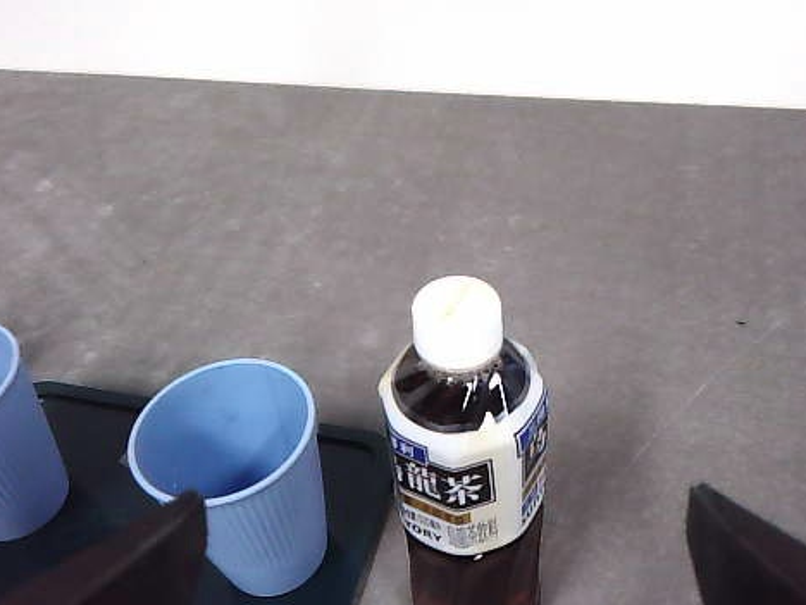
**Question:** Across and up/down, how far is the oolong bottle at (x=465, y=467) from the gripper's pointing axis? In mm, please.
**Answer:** 6 millimetres to the right / 72 millimetres down

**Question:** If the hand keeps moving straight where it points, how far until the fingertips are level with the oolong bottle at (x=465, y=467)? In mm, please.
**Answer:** 130 millimetres

